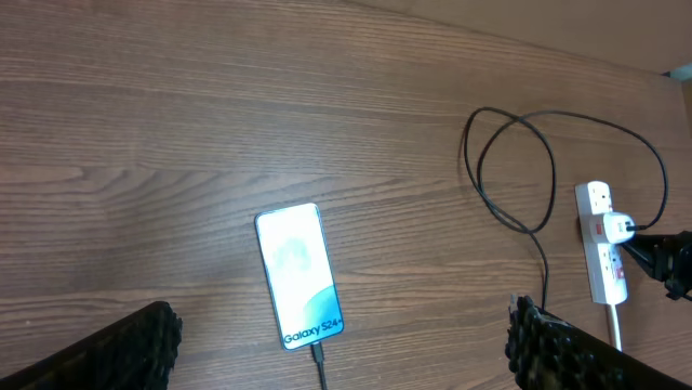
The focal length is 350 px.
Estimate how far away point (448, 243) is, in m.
0.504
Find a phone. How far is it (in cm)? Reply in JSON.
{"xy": [289, 226], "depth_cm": 41.2}
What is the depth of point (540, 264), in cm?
56.4
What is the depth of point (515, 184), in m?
0.570
